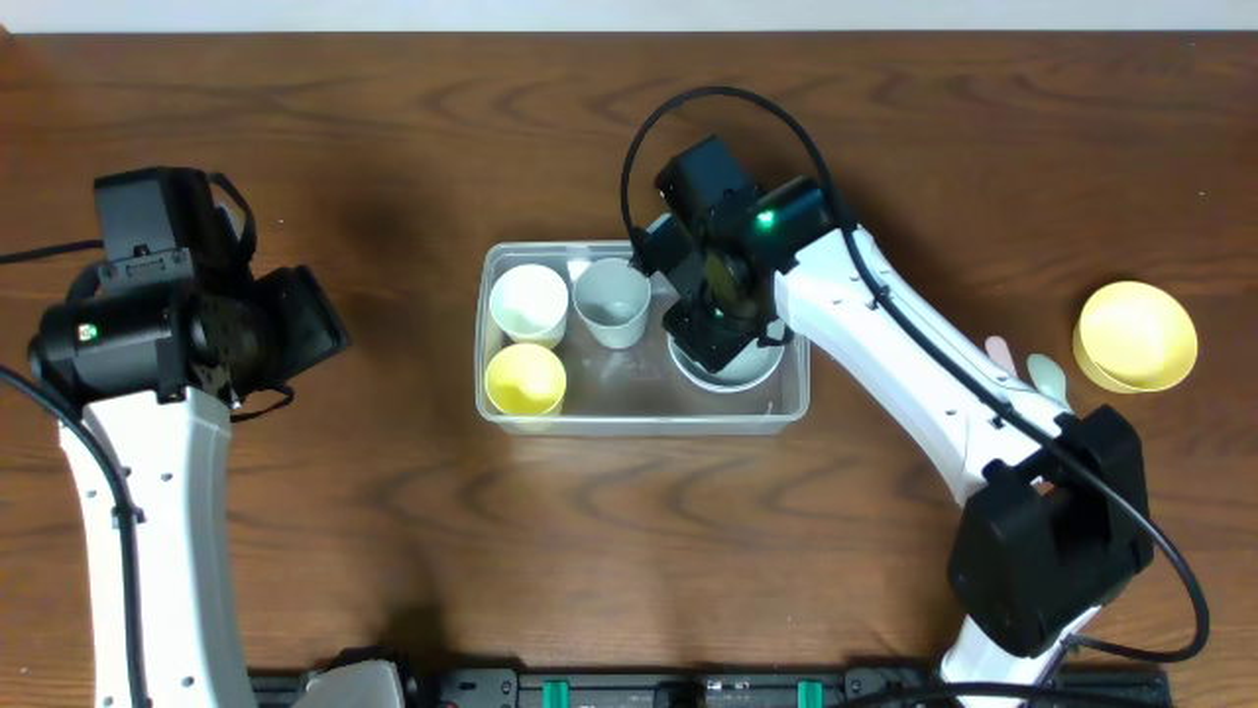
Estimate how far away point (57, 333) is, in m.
0.430
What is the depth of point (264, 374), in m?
0.594
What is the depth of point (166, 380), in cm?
42.4
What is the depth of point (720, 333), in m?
0.725
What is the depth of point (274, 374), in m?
0.614
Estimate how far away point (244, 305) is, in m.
0.565
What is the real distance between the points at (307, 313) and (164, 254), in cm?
13.3
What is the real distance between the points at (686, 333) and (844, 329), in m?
0.220
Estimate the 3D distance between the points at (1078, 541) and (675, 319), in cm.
34.7
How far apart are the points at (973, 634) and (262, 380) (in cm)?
50.9
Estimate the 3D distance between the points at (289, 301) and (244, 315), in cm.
6.7
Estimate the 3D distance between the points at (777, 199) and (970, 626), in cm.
30.9
